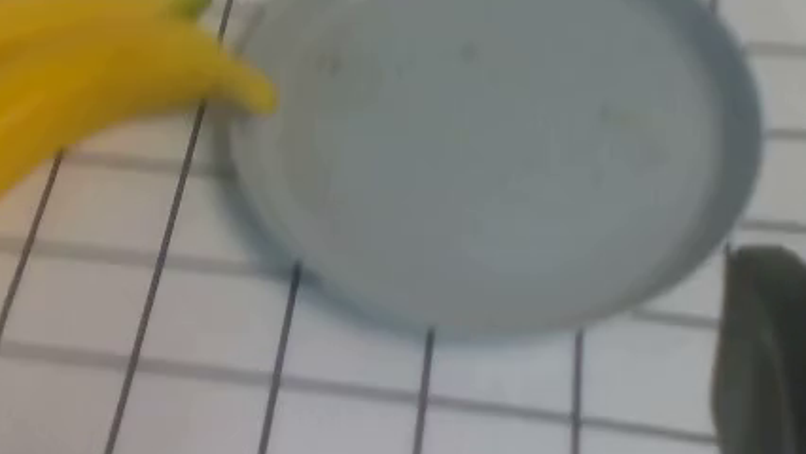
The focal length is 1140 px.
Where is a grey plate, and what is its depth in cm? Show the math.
Position in the image: (511, 144)
Endpoints: (231, 127), (759, 127)
Size in pixels = 759 - 231 = 528 px
True size ≈ 18.7 cm
Distance from the camera = focal length · true size / size in pixels = 1140 · 18.7 / 528 = 40.4 cm
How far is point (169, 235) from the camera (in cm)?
41.1
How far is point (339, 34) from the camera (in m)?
0.453
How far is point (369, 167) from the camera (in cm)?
41.8
